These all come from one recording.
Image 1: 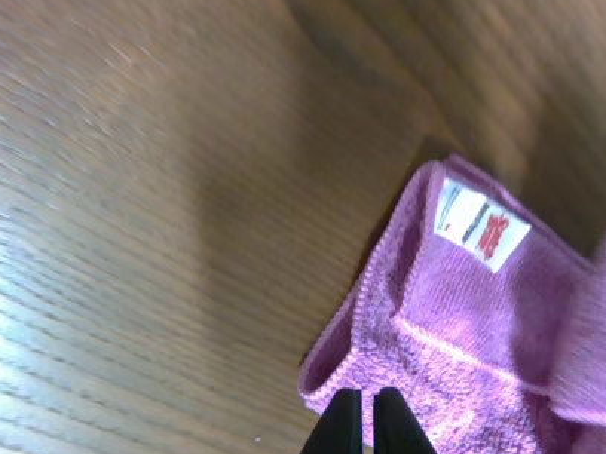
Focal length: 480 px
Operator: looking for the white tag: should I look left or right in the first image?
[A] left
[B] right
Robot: B
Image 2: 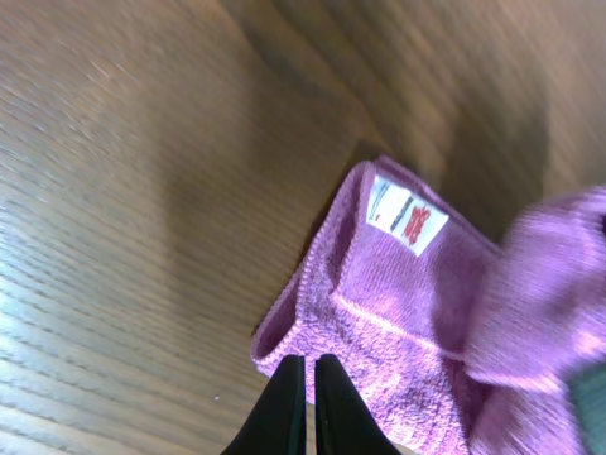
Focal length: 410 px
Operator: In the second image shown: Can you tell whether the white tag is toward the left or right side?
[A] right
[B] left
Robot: A
